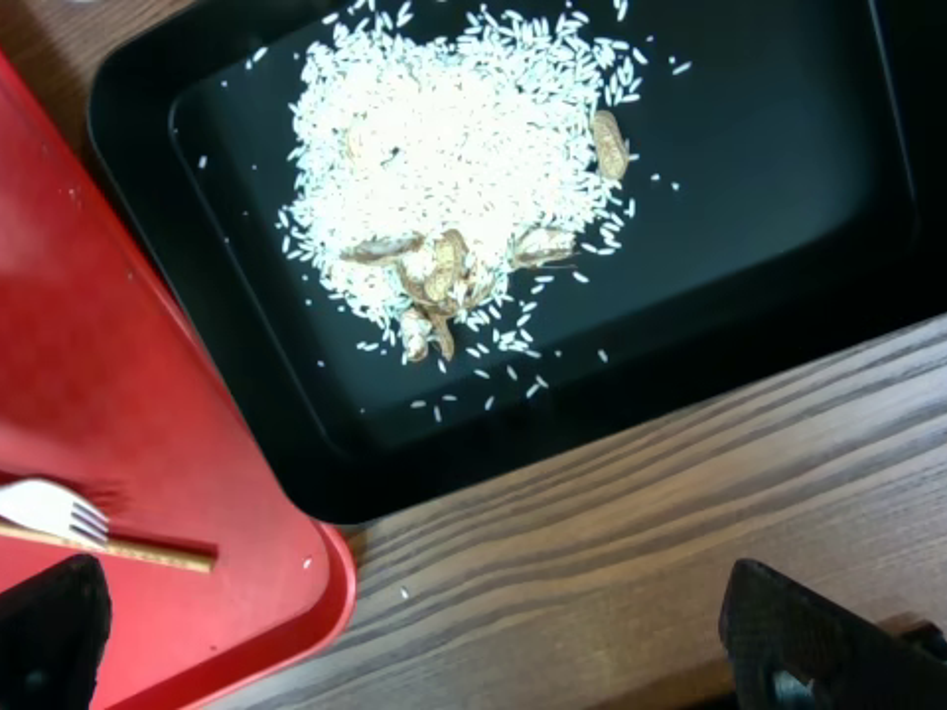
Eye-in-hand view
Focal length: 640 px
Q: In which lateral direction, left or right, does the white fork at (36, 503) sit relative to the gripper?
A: Left.
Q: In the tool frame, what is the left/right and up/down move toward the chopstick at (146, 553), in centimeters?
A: Left: 12.8 centimeters, down: 14.2 centimeters.
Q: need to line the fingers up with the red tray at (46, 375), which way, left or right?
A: Left.
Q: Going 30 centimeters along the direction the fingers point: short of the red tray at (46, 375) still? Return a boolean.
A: False
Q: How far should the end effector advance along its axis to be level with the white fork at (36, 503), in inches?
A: 6.6 inches.
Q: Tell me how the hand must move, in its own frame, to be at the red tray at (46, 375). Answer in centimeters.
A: Left: 16.4 centimeters, down: 5.5 centimeters, forward: 17.9 centimeters.
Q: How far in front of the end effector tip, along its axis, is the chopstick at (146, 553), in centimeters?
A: 16.4 centimeters.
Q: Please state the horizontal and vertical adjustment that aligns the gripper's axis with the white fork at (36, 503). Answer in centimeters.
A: Left: 17.7 centimeters, down: 11.5 centimeters.
